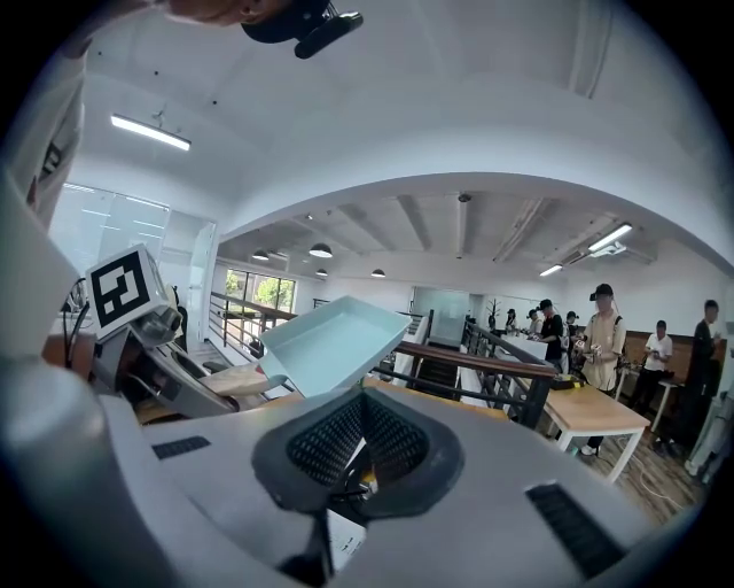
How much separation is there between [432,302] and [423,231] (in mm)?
2621

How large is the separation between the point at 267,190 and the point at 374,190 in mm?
1741

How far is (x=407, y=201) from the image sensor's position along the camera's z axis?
3.51 m

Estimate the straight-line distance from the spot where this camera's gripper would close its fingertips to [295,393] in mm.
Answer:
776

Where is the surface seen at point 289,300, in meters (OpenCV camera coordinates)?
(-2.961, 0.006, 6.415)

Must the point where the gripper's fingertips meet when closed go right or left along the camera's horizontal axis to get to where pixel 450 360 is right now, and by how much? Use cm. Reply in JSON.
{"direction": "right", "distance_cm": 49.2}

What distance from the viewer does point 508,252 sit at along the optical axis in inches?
159.60

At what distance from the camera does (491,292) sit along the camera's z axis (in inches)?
200.56

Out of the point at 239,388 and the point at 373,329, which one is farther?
the point at 373,329

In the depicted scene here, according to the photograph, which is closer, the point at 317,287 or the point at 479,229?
the point at 479,229

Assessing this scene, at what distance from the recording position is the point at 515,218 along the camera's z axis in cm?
293.6

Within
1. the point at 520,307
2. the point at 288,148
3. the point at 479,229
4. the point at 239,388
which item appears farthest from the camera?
the point at 520,307

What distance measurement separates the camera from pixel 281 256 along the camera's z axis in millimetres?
5397

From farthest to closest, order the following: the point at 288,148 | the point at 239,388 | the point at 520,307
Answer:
the point at 520,307, the point at 288,148, the point at 239,388

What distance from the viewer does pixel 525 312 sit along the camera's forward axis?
4.51 metres

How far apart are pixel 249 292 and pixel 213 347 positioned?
3.63 metres

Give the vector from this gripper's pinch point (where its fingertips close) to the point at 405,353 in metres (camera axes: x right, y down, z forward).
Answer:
(0.256, 0.279, 0.937)

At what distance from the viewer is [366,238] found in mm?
5362

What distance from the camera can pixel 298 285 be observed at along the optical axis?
249.74 inches

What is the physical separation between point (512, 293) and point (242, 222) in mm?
7335

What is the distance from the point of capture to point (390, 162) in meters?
1.13

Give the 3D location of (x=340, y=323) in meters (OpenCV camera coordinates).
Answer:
(-0.050, 0.045, 0.334)

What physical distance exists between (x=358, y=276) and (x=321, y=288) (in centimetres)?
155.3

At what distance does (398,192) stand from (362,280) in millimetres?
5491

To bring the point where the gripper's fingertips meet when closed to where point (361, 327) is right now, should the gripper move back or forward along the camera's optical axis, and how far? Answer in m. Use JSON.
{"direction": "forward", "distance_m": 0.208}

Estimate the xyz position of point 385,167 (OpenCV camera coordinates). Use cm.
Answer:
(15.7, -102.9, 114.1)

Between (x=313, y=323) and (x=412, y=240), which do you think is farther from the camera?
(x=412, y=240)
